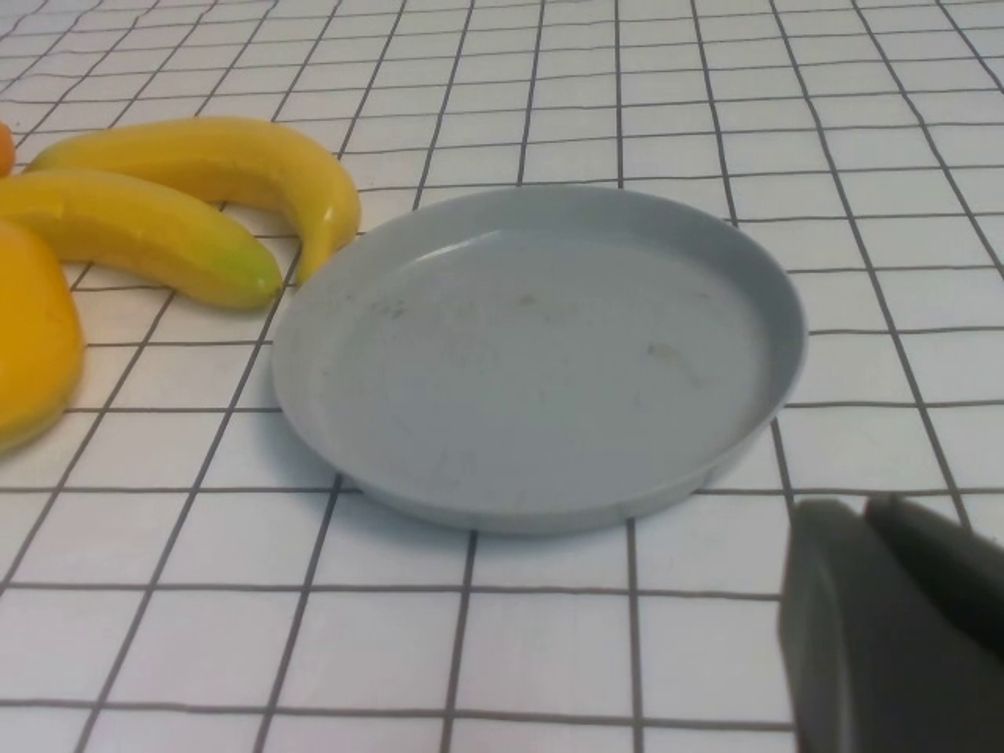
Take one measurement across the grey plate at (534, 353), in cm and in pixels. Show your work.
Physical size ≈ 18.4 cm
Opposite edges: (273, 360), (803, 360)
Size in the image = 803 − 273 = 530 px
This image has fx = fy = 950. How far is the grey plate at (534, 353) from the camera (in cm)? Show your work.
Depth = focal length × physical size ÷ size in the image = 950 × 18.4 ÷ 530 = 33.0 cm
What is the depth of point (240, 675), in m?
0.27
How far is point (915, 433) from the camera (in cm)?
31.1
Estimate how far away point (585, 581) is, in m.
0.28
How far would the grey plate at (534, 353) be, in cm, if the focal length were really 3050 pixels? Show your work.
Depth = focal length × physical size ÷ size in the image = 3050 × 18.4 ÷ 530 = 105.9 cm
